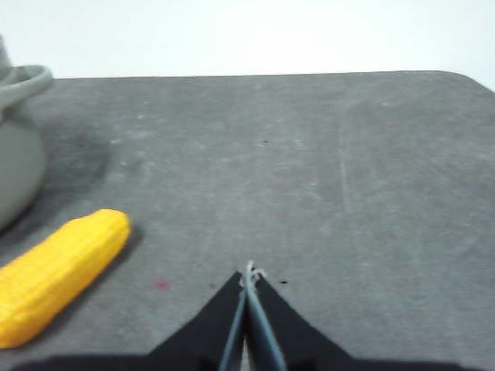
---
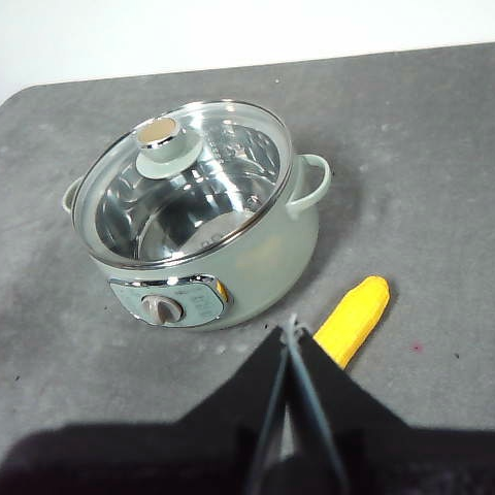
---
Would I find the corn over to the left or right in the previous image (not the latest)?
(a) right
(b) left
b

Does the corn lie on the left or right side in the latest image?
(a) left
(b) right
b

